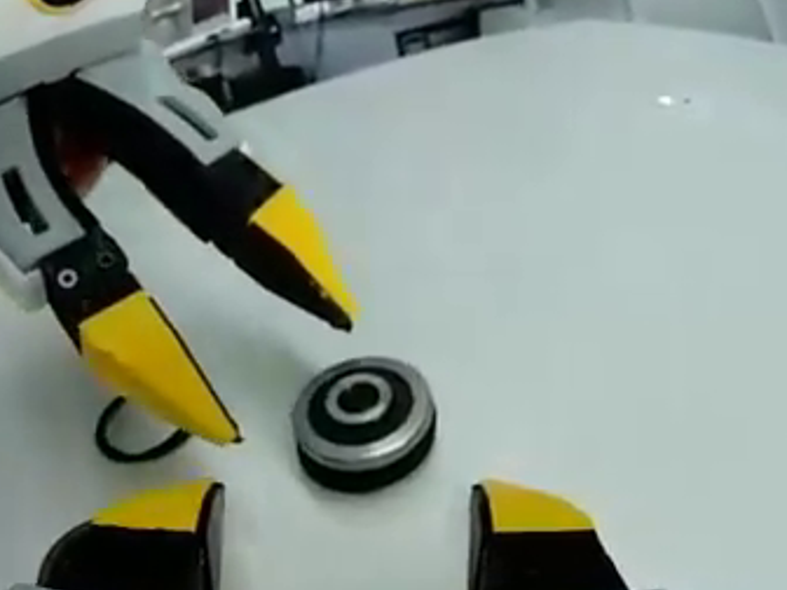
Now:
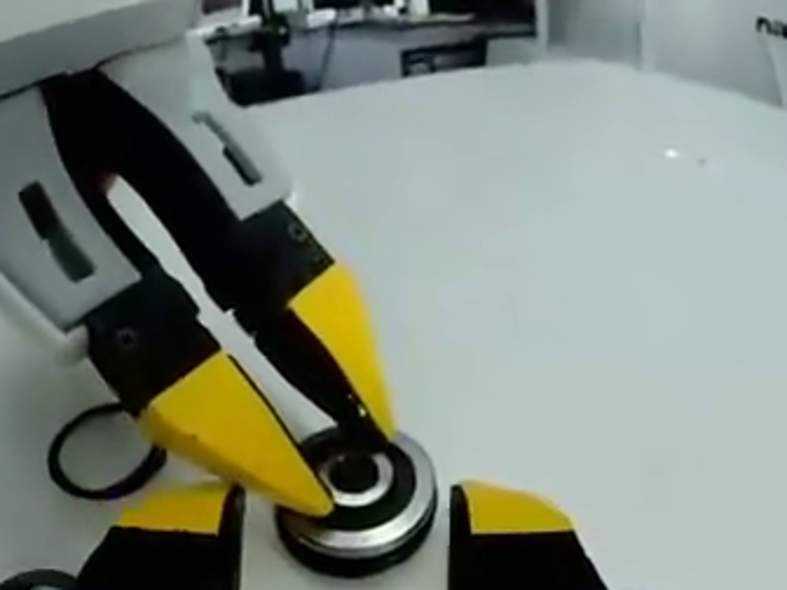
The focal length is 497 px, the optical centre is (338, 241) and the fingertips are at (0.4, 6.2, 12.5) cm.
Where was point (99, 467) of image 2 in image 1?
[140, 435]
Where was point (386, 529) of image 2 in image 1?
[388, 441]
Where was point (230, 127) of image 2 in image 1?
[189, 102]
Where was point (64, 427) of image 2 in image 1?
[107, 407]
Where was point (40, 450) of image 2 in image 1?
[87, 428]
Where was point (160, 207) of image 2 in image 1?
[145, 176]
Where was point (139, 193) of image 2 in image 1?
[126, 168]
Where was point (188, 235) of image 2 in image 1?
[170, 193]
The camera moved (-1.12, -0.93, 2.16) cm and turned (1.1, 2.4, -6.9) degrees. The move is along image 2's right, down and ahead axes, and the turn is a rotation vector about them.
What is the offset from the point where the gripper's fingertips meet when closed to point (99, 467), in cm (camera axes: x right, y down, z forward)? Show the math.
Match in image 1: (140, 435)
Lens distortion: too large to triangulate
Depth by eye ≈ 13.9 cm
Right of the camera ≈ -7.9 cm
Down from the camera ≈ 7.5 cm
Offset = (right, down, depth) - fingertips = (-7.9, 7.5, 13.9) - (0.4, 6.2, 12.5) = (-8.3, 1.3, 1.4) cm
Is that point where the fingertips would close? no
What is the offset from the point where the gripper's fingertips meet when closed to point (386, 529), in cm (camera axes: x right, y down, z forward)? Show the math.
Match in image 1: (388, 441)
Lens distortion: too large to triangulate
Depth by eye ≈ 10.2 cm
Right of the camera ≈ 1.1 cm
Down from the camera ≈ 6.8 cm
Offset = (right, down, depth) - fingertips = (1.1, 6.8, 10.2) - (0.4, 6.2, 12.5) = (0.7, 0.6, -2.3) cm
Is that point where the fingertips would close? yes
